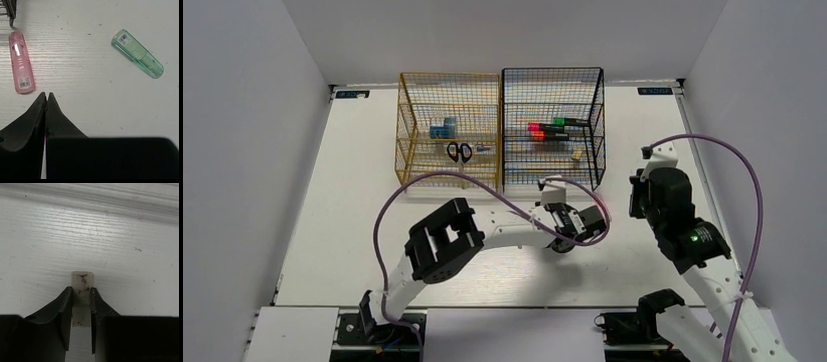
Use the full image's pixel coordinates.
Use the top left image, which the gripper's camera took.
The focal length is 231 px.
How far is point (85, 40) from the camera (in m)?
0.330
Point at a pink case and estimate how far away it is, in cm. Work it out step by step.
Position in the image: (21, 62)
Endpoints: (13, 31), (26, 93)
Size in pixels = √((26 - 13)² + (93 - 31)²) = 63 px
Physical size ≈ 8.7 cm
Distance = focal length × physical size / size in pixels = 231 × 8.7 / 63 = 31.9 cm
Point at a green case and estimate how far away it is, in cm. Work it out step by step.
Position in the image: (137, 53)
Endpoints: (115, 34), (159, 76)
Size in pixels = √((159 - 115)² + (76 - 34)²) = 61 px
Physical size ≈ 8.5 cm
Distance = focal length × physical size / size in pixels = 231 × 8.5 / 61 = 32.2 cm
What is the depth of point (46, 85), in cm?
31.8
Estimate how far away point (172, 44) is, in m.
0.337
